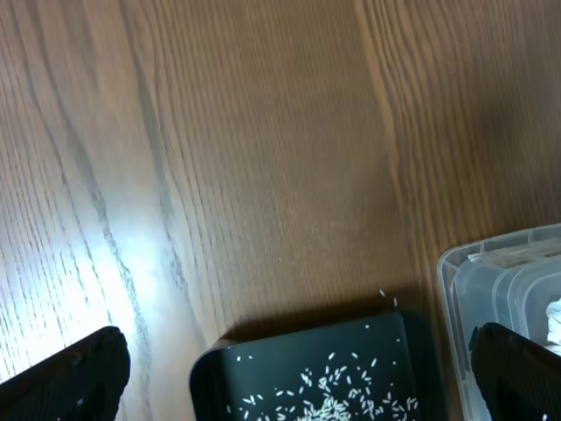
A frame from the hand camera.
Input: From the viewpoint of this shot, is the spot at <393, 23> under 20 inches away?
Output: Yes
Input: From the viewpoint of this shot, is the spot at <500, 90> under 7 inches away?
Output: No
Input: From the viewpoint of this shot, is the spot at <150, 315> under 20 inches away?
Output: Yes
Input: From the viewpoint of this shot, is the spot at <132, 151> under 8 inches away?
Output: No
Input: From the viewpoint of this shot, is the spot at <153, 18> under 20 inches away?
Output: Yes
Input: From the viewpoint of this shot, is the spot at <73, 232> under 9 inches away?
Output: No
